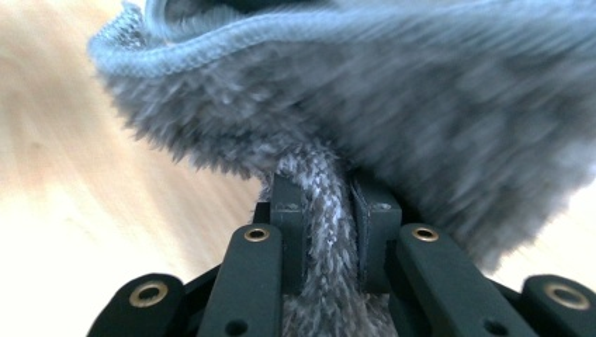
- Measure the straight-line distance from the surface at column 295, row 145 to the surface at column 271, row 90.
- ~1.9 cm
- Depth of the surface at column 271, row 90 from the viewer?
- ~8.5 cm
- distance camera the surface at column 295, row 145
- ~9.4 cm
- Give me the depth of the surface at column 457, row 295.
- ~5.3 cm
